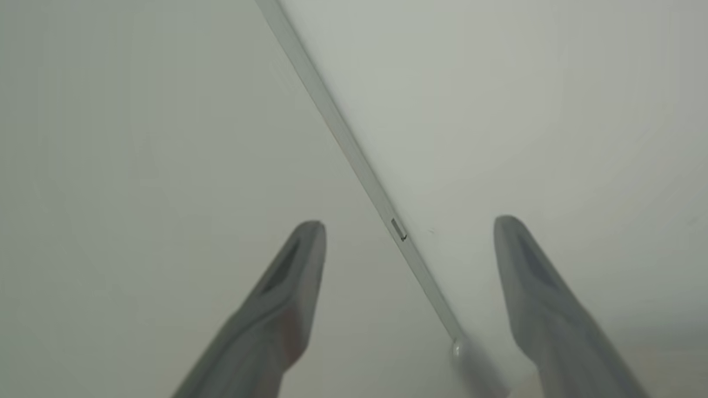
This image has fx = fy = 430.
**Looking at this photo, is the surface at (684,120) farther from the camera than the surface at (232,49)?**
no

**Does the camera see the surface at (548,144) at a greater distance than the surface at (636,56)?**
yes

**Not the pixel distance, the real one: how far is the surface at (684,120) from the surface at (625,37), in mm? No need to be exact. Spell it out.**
ninety-four millimetres

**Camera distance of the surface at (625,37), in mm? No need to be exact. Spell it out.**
three hundred thirty-five millimetres

